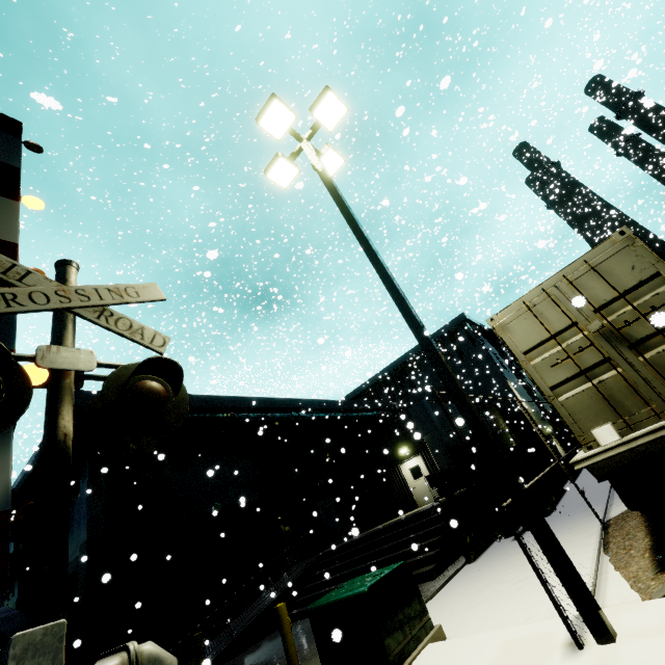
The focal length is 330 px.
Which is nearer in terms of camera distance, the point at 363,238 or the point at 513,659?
the point at 513,659

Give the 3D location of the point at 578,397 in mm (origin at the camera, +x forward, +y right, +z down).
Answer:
(5375, 3972, 1050)

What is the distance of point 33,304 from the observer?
293cm

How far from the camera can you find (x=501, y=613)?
541cm

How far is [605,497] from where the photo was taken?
1023cm

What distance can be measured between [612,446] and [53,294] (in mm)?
6988

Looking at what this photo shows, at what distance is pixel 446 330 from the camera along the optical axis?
35125mm

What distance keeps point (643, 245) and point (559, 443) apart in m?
36.1

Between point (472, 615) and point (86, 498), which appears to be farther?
point (86, 498)

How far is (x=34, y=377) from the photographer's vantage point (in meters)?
2.73

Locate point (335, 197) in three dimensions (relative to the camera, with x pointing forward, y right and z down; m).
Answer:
(6.95, 0.05, -2.81)

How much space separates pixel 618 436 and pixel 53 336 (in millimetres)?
6963

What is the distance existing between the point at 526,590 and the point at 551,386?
3683 mm

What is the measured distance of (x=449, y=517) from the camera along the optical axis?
11336mm

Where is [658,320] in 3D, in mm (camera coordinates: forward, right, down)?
(3951, 3871, -142)

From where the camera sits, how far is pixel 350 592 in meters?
5.14

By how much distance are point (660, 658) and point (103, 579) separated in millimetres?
7670

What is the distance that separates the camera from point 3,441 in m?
2.37

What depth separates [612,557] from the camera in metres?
5.64

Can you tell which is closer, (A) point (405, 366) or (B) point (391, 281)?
(B) point (391, 281)

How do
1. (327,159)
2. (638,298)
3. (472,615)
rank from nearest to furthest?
(638,298), (472,615), (327,159)

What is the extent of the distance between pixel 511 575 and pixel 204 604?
41.4ft

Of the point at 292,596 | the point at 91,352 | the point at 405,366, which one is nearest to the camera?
the point at 91,352
